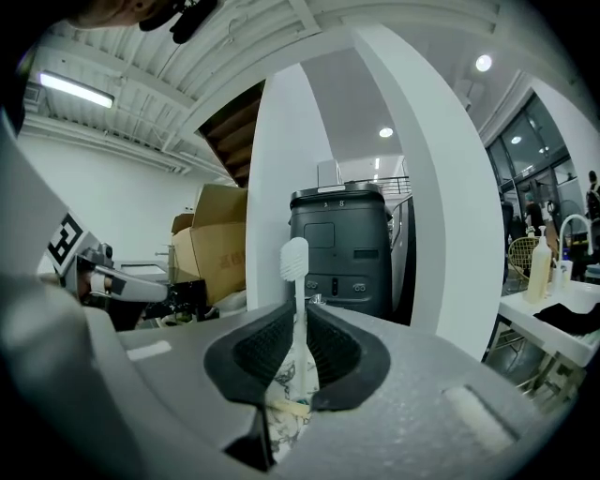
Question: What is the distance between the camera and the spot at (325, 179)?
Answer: about 172 centimetres

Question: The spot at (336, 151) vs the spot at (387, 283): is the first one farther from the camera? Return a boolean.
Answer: true

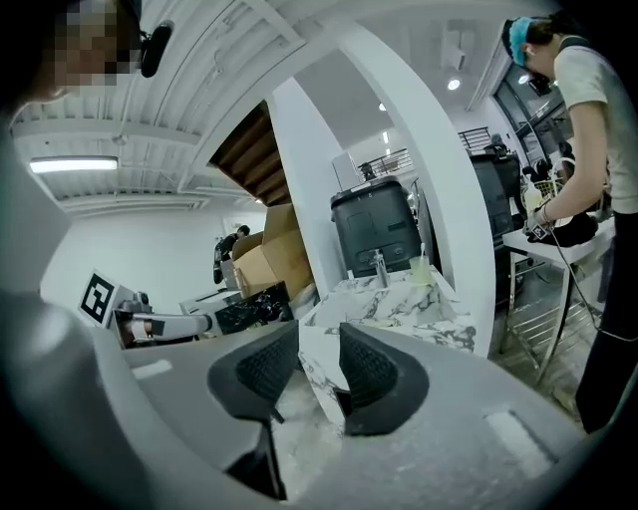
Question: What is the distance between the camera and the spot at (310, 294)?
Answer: about 130 centimetres

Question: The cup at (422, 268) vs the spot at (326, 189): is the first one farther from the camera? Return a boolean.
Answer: false

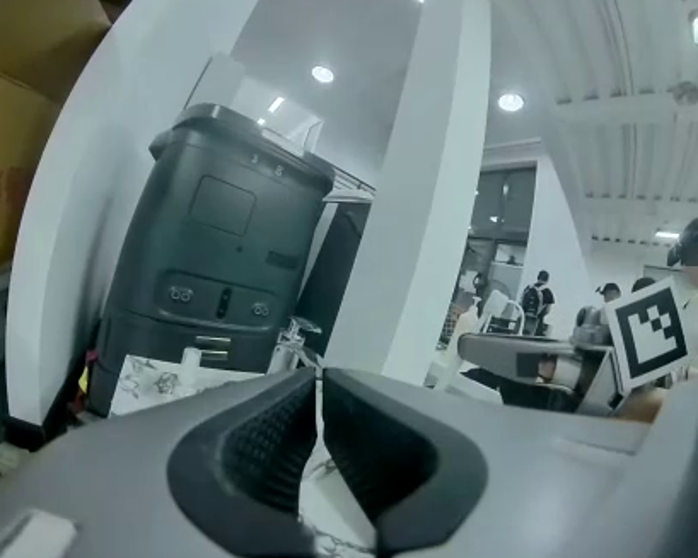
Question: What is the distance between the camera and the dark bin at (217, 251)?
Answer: about 59 centimetres

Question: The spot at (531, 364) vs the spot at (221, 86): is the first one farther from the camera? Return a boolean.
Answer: false

